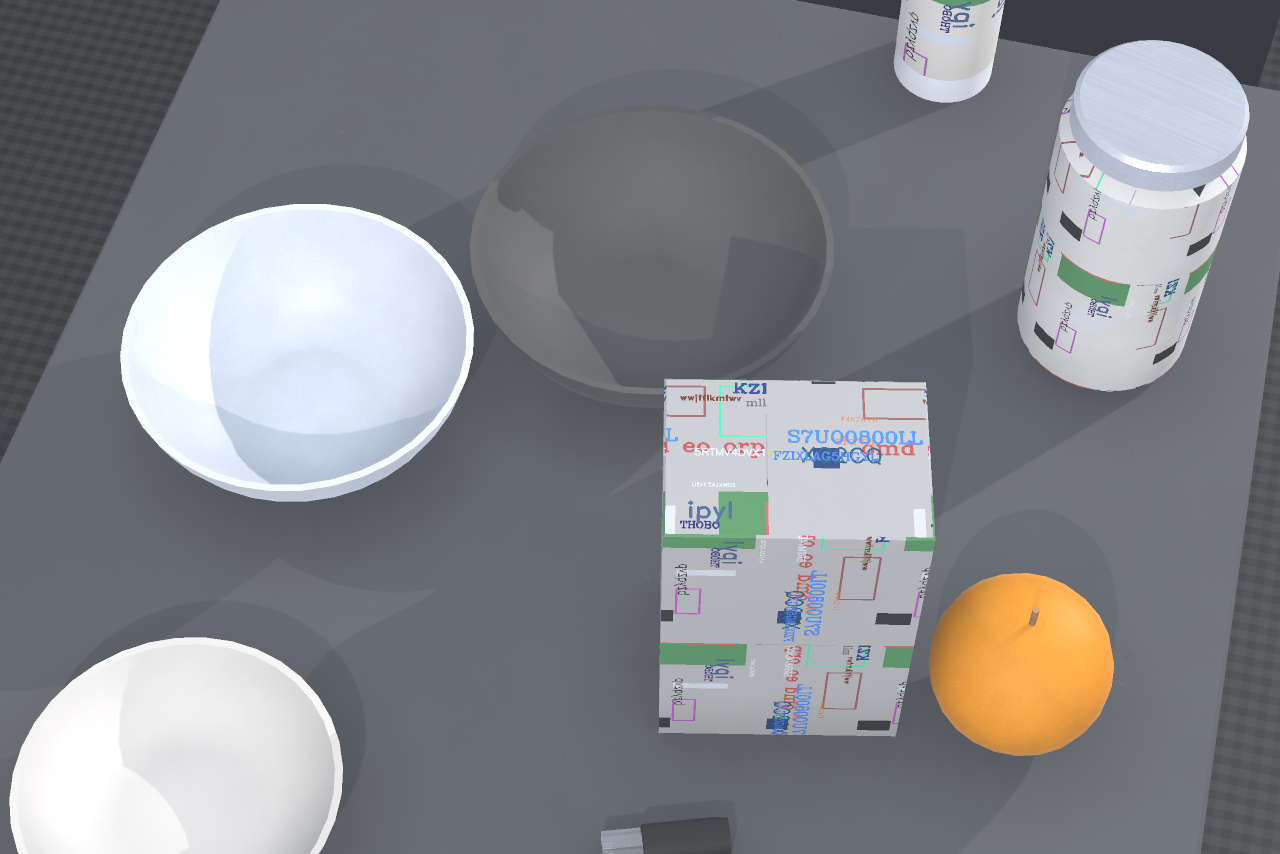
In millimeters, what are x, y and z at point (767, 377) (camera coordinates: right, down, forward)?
(54, -21, 1024)

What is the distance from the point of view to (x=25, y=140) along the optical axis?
83.85 inches

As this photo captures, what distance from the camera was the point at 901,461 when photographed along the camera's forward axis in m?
0.82

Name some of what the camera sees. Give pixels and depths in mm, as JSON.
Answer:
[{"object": "bowl", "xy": [297, 351], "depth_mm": 1026}]

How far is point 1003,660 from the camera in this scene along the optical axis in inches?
34.75

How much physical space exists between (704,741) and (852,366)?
188 mm

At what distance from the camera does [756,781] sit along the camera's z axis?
3.023 feet

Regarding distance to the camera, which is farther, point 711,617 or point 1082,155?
point 1082,155

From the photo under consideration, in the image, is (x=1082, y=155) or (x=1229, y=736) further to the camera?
(x=1229, y=736)

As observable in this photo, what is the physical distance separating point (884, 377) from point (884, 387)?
18.5 centimetres

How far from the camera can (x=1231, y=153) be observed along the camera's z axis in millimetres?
904

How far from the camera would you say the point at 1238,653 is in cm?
185.2

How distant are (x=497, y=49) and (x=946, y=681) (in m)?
0.40

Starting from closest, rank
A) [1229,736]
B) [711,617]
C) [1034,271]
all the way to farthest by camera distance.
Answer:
1. [711,617]
2. [1034,271]
3. [1229,736]

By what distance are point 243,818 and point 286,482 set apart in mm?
147

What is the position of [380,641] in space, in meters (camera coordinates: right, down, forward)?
(-0.103, 0.085, 0.954)

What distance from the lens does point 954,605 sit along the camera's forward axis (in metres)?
0.91

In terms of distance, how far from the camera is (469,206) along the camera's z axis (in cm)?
107.5
